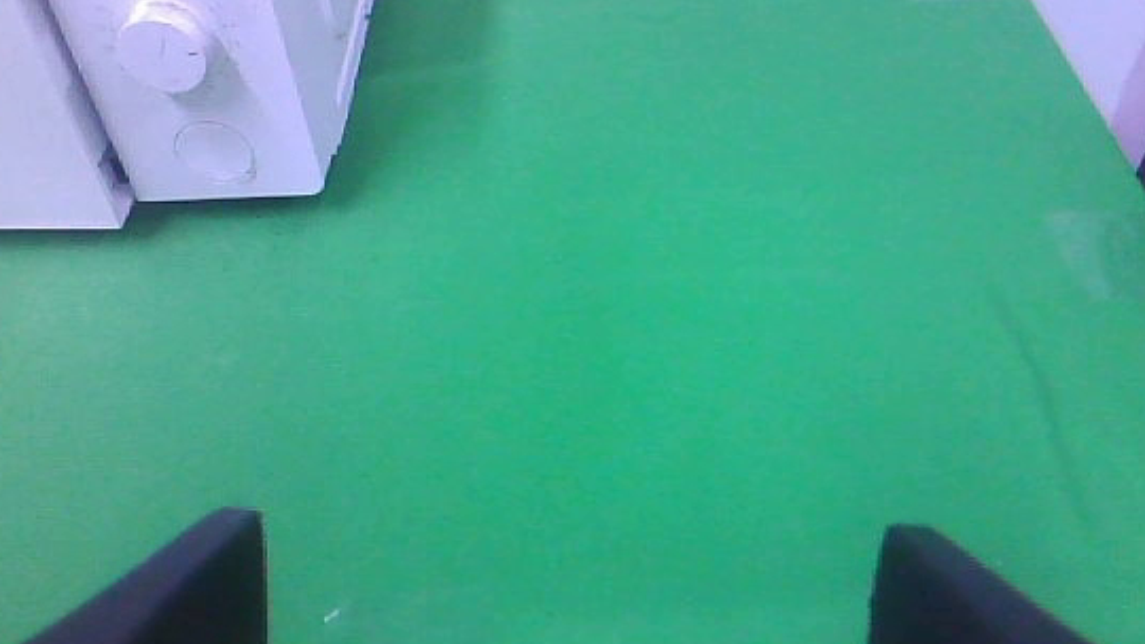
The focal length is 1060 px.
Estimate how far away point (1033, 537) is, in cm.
40.3
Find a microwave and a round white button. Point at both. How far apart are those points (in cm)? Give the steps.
Microwave: at (134, 20), depth ≈ 43.2 cm
Round white button: at (166, 47), depth ≈ 43.8 cm
Difference across the image ≈ 1.4 cm
Depth difference = 43.8 - 43.2 = 0.6 cm
Straight-line distance = √(difference across the image² + depth difference²) = √(1.4² + 0.6²) = 1.5 cm
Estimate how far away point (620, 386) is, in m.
0.457
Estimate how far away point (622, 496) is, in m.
0.421
